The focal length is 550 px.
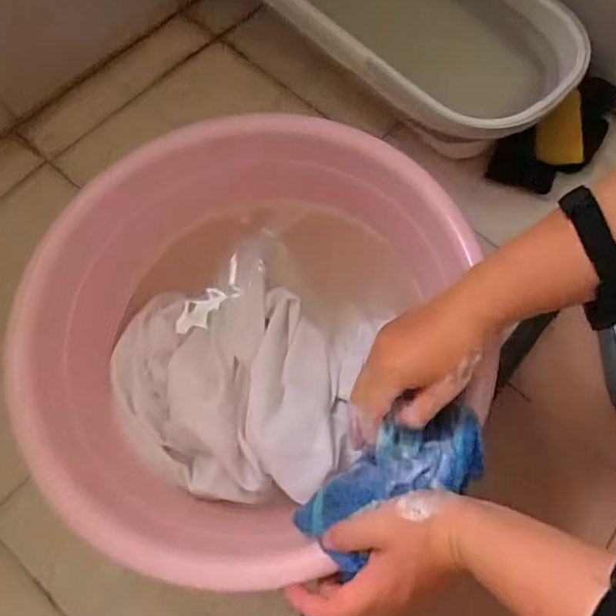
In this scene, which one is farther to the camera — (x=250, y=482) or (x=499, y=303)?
(x=250, y=482)

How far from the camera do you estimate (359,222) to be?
629 mm

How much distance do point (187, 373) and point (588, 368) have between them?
493mm

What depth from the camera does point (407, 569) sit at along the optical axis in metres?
0.39

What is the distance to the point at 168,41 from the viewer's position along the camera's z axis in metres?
0.80

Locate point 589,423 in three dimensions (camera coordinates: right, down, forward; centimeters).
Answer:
(36.6, 14.5, 68.6)

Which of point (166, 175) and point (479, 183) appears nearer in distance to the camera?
point (166, 175)

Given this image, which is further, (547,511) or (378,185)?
(547,511)

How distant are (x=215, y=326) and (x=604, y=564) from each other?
0.40 m

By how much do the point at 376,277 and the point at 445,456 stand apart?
10.73 inches

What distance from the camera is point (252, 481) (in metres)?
0.55

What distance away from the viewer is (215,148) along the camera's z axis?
0.57 m

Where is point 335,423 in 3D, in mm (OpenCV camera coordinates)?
(32, 108, 551)

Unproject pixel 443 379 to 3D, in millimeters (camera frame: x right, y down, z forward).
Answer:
(103, 50, 405)

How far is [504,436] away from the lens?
2.356 feet

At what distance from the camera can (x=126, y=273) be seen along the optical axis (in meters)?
0.64

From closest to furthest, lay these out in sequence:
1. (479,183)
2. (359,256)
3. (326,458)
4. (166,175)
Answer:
1. (326,458)
2. (166,175)
3. (359,256)
4. (479,183)

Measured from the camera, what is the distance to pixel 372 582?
1.287ft

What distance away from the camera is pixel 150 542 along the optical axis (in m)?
0.45

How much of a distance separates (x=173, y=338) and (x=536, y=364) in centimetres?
45.2

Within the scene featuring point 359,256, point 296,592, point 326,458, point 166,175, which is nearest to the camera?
point 296,592

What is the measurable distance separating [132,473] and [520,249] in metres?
0.38

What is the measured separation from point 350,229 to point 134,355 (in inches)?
10.49
